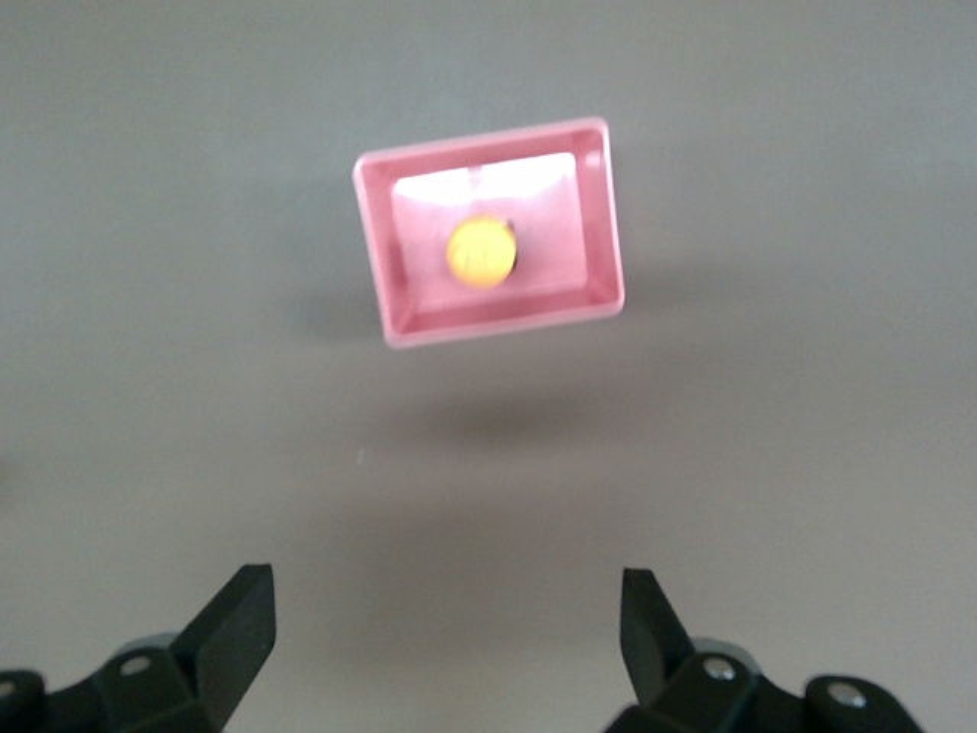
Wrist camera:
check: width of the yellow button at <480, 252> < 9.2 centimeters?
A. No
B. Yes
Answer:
B
